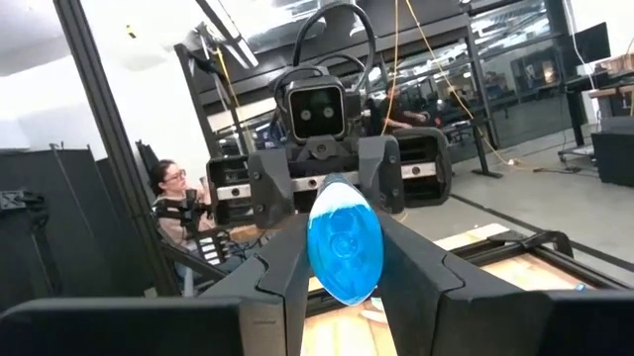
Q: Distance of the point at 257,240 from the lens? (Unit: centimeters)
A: 173.1cm
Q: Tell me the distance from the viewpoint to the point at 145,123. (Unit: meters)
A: 3.323m
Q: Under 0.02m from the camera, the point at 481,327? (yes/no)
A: no
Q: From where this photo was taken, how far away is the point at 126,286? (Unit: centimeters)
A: 300.6cm
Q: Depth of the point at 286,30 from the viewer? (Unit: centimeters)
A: 400.5cm
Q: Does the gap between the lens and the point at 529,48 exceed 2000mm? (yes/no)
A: yes
